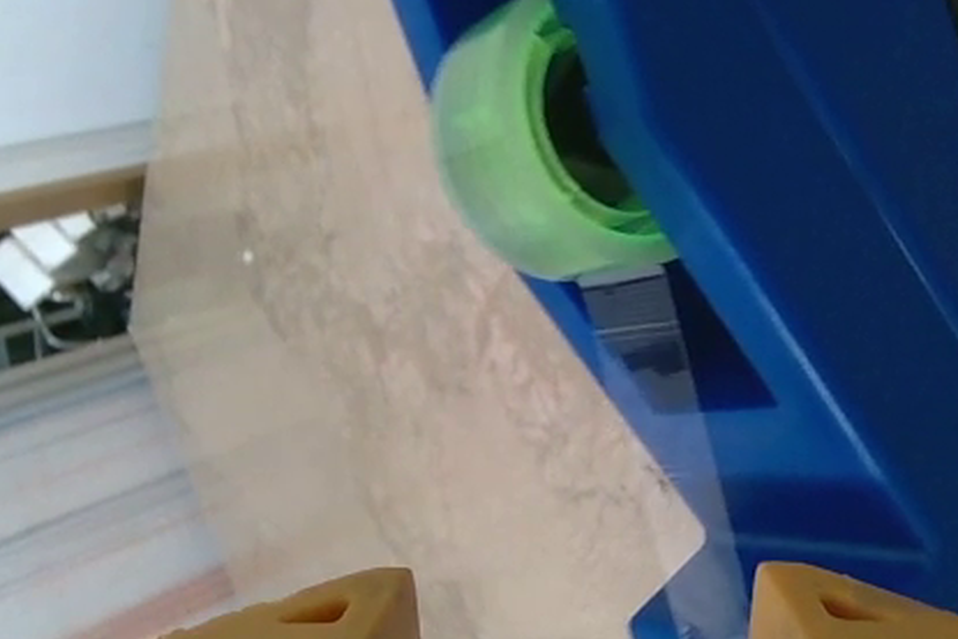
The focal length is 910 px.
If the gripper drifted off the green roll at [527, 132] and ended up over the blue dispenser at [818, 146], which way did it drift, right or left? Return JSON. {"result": "right"}
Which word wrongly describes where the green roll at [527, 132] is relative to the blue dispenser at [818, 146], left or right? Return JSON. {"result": "right"}
